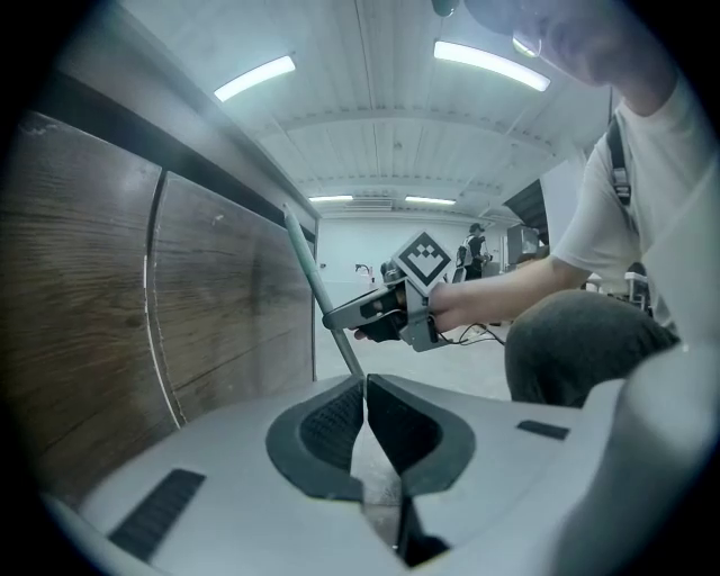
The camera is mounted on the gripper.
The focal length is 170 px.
Is the point at (348, 185) less than 7m from the camera? Reply YES or NO.
YES

How far away does the point at (494, 388) sit from the point where this was shot in m? Round it.
Around 0.8m

Is the point at (496, 354) less than 2m away from where the picture was taken? Reply YES or NO.
YES

Which lies at a shorter distance from the camera: the point at (297, 380) or the point at (494, 194)?
The point at (297, 380)

How far from the camera would you say the point at (314, 183) is in m? Round it.
Around 3.6m

Work out how far the point at (370, 154) is from the camera's viewpoint. (in m) Round it.
Around 2.7m

Straight-line distance, the point at (297, 380) to the point at (494, 194) in m? Round it.
Around 4.8m

